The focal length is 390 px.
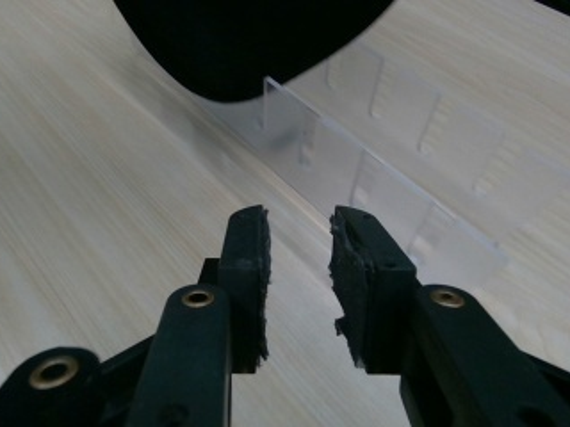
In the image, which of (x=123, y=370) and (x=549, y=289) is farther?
(x=549, y=289)

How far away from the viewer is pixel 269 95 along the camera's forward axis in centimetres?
21.4

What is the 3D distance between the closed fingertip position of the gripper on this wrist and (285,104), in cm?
11.7

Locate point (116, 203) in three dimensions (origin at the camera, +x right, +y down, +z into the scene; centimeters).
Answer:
(-10.3, -0.6, 23.1)

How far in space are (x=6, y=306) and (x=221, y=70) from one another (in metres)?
0.17

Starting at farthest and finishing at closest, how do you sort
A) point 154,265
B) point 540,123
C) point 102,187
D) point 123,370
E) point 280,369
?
point 540,123
point 102,187
point 154,265
point 280,369
point 123,370

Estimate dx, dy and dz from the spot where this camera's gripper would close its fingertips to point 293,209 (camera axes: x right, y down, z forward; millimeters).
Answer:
(2, -9, 130)

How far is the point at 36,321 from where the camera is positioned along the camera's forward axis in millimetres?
189

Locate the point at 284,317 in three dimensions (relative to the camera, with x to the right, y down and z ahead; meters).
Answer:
(-0.001, 0.055, 0.204)

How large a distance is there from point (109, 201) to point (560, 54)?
1.359ft

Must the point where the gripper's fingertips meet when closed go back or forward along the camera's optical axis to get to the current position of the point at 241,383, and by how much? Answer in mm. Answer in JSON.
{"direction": "forward", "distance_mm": 72}

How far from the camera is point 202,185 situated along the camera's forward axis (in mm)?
245

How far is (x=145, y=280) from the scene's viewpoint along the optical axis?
8.15 inches

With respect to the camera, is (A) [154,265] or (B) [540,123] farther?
(B) [540,123]

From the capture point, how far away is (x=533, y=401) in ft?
0.17

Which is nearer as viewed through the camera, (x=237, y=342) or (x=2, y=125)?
(x=237, y=342)

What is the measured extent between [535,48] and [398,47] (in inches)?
5.29

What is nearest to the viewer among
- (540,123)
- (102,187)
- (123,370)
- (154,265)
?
(123,370)

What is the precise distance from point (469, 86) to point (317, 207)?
0.629ft

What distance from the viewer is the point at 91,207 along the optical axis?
8.98 inches

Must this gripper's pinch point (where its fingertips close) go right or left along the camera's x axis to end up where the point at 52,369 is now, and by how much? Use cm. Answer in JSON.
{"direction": "left", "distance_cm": 3.9}

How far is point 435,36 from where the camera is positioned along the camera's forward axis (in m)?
0.37

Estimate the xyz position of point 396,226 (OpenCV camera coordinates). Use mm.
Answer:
(55, 7, 196)

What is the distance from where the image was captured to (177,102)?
0.930 feet

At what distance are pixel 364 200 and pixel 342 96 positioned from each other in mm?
123

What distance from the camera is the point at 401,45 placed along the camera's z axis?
35.4 centimetres

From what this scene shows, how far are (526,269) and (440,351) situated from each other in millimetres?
210
